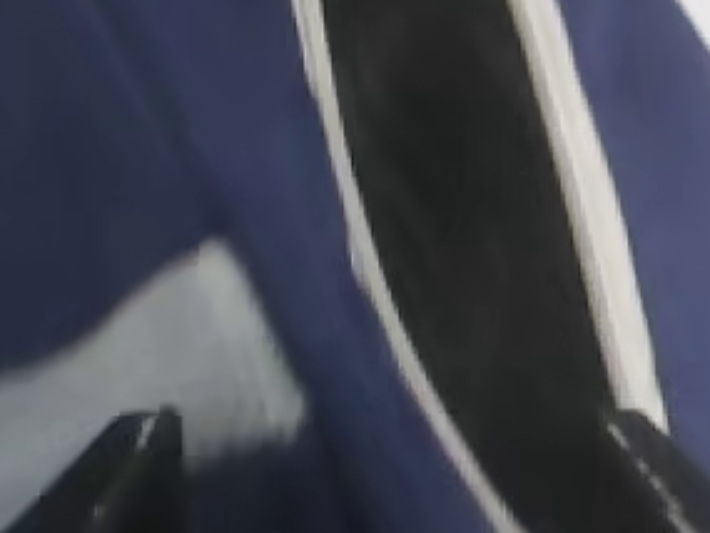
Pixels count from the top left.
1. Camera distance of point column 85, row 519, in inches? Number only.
3.7
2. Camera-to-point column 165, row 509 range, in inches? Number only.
4.3
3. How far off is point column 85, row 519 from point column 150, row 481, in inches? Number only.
0.3
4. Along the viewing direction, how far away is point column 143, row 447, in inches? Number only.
4.2
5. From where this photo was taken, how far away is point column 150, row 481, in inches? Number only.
4.0
